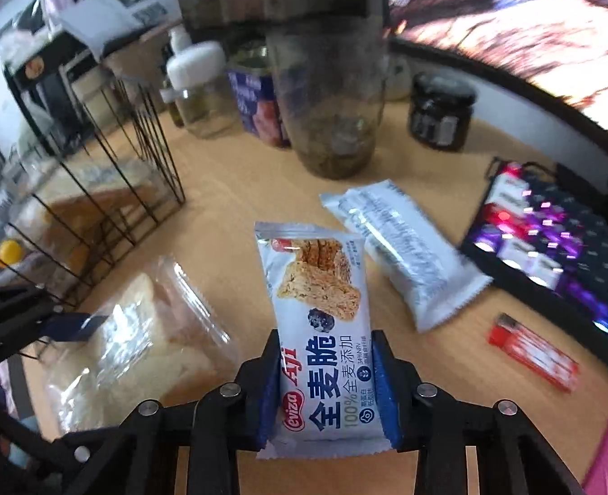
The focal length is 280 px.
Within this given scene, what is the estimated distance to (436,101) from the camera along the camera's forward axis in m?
0.204

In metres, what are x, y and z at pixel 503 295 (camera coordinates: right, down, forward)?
(0.133, 0.031, 0.149)

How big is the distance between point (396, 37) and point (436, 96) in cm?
6.8

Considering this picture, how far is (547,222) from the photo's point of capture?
0.145 metres

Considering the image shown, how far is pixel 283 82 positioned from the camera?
6.51 inches

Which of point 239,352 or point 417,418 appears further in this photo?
point 239,352

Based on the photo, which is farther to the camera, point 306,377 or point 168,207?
point 168,207

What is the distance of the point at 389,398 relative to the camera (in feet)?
0.241

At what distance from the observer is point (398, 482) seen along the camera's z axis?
0.331ft

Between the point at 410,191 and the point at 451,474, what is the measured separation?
0.205 meters

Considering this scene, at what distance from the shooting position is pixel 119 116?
41.7 centimetres

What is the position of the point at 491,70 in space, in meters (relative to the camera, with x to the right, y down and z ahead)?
(0.122, -0.122, 0.127)

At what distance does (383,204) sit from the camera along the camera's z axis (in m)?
0.172

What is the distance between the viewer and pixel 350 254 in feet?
0.381

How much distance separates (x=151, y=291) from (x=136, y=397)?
0.189ft

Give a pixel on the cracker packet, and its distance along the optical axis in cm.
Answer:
(320,333), 9.8 cm

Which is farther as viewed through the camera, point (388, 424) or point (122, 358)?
point (122, 358)

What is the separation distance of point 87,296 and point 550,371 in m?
0.367
